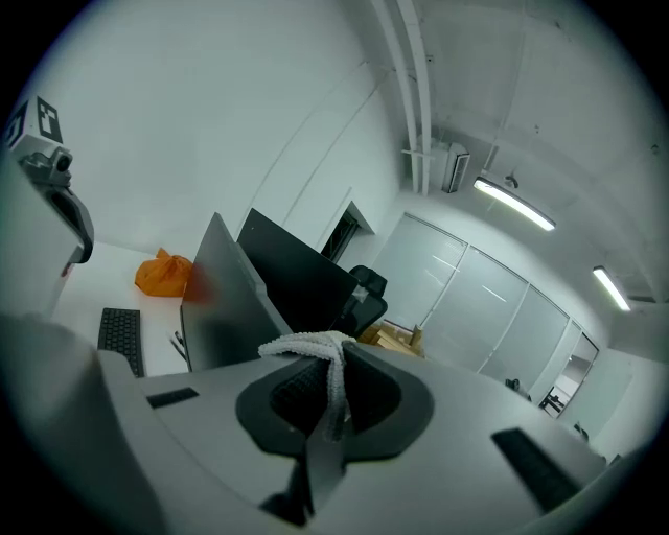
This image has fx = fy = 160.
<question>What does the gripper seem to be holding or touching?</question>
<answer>It seems to be touching a white, textured, rope-like or cloth-like item.</answer>
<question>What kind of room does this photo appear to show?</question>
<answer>an office</answer>
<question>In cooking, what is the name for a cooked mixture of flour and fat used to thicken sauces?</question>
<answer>a roux</answer>
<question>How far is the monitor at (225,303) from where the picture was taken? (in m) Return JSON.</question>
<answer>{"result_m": 0.2}</answer>
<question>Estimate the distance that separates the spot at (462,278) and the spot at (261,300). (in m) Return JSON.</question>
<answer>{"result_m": 2.7}</answer>
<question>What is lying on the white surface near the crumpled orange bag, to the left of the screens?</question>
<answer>a black keyboard</answer>
